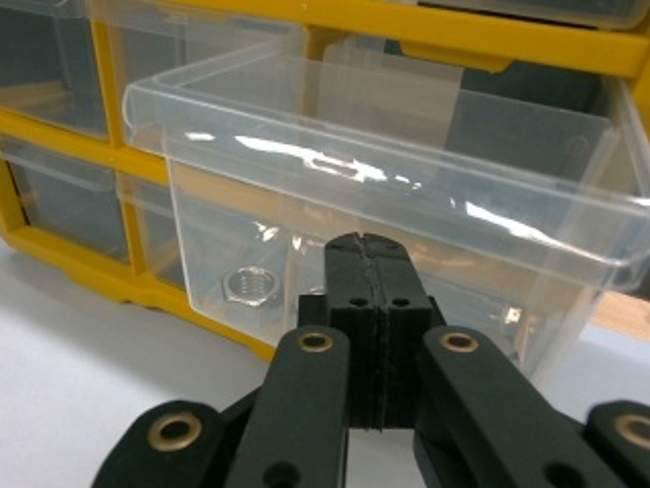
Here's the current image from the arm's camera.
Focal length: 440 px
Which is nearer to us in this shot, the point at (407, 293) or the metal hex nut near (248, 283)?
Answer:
The point at (407, 293) is closer to the camera.
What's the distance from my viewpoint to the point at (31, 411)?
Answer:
The camera is 24.4 centimeters from the point at (31, 411).
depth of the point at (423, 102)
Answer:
Its depth is about 17.8 centimeters.
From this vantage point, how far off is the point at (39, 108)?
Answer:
Approximately 27.7 centimeters.
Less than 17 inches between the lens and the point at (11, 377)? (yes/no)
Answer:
Yes.
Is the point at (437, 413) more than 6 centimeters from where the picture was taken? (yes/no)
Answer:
Yes.
